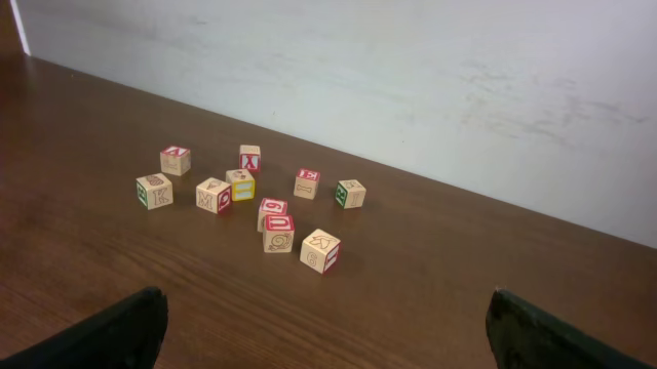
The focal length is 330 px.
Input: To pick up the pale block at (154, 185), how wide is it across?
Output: Roughly 38 millimeters.
